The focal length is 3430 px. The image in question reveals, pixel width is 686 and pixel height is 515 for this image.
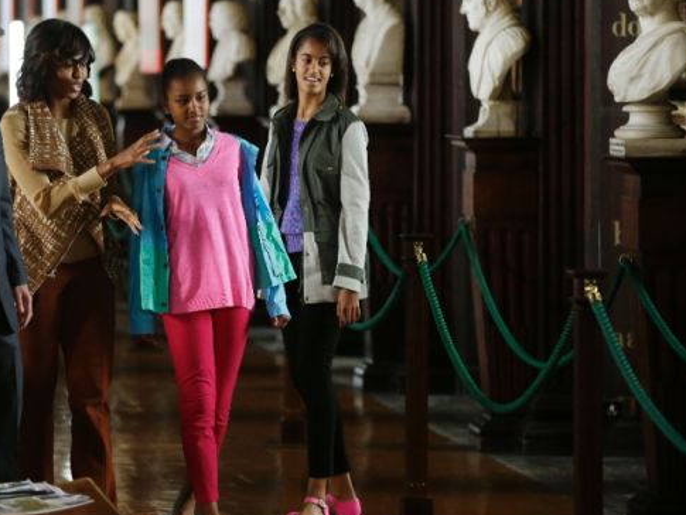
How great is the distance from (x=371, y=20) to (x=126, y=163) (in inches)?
339

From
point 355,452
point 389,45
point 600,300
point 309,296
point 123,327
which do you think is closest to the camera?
point 600,300

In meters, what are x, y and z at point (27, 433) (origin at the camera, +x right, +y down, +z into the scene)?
(-1.05, 0.59, 11.39)

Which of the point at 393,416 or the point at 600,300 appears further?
the point at 393,416

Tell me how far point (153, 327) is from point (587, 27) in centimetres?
404

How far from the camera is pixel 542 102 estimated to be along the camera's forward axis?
51.5ft

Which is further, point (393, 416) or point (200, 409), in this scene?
point (393, 416)

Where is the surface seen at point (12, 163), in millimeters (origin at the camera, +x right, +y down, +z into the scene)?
(-1054, -300, 10911)

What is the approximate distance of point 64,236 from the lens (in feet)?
35.7

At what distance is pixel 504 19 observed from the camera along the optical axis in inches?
625

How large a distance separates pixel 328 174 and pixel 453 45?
6.16 m

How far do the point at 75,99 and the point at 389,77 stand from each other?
787 centimetres

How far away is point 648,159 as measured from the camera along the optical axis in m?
12.3

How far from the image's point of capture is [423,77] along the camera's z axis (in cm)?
1858

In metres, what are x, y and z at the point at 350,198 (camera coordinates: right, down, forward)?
(0.02, -0.20, 11.69)

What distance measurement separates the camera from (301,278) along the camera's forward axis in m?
11.8

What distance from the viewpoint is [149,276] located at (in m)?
10.9

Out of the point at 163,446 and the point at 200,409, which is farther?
the point at 163,446

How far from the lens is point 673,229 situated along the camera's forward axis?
12344 millimetres

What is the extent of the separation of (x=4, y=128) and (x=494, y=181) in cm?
541

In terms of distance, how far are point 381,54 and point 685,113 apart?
345 cm

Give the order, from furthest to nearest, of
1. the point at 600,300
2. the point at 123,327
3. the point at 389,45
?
the point at 123,327 → the point at 389,45 → the point at 600,300

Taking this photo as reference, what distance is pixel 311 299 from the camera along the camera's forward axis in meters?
11.7
